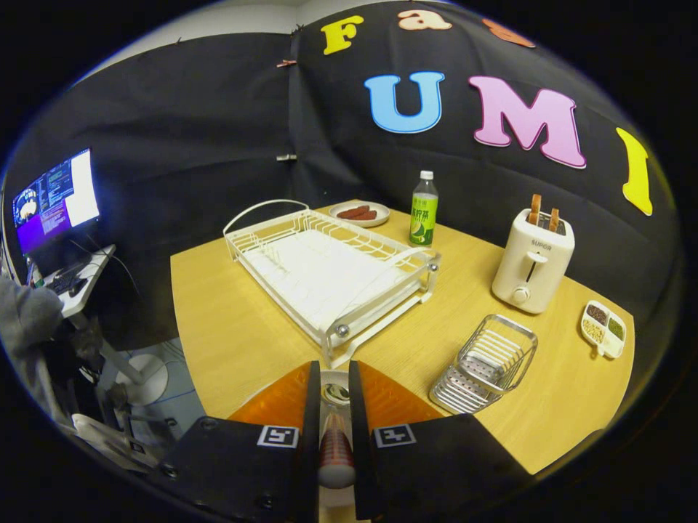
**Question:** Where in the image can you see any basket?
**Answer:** x=487, y=363

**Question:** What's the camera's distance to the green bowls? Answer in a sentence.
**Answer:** I can't see the green bowls here.

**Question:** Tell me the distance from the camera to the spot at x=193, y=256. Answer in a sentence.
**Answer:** The distance between the camera and the spot at x=193, y=256 comes out to 59.6 cm.

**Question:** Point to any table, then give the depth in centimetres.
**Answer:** x=229, y=312, 37.2 cm

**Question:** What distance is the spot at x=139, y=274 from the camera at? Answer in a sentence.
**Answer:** Looking through the camera, the spot at x=139, y=274 is about 75.9 cm away.

